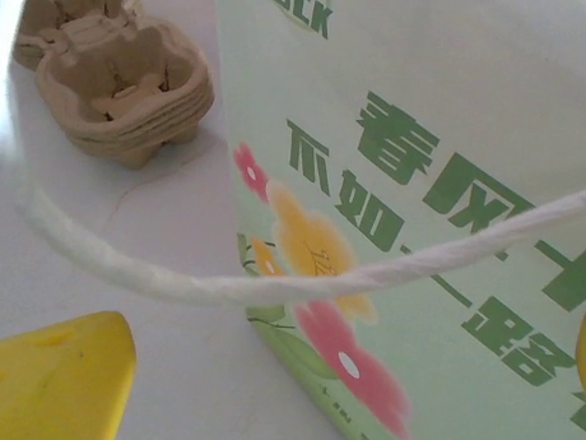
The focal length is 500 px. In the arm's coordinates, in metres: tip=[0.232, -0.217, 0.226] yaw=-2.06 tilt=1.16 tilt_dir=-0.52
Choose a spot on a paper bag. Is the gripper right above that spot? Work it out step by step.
Paper bag: pixel (435, 73)
Where the gripper would land: below the picture
Offset right in the picture ≈ 0.014 m
Offset up in the picture ≈ 0.039 m
Picture right, in the arm's axes = (cos(yaw), sin(yaw)) = (cos(-2.06), sin(-2.06)) = (-0.470, -0.883)
Picture up, in the arm's axes = (-sin(yaw), cos(yaw)) = (0.883, -0.470)
Move = offset right * picture right + offset up * picture up = 0.014 * (-0.470, -0.883) + 0.039 * (0.883, -0.470) = (0.028, -0.031) m
Goal = tip + move = (0.232, -0.217) + (0.028, -0.031) = (0.260, -0.248) m
Distance to move = sqrt(0.028^2 + (-0.031)^2) = 0.042 m
Lined up (within 0.02 m)? 0.042 >= 0.02, so no
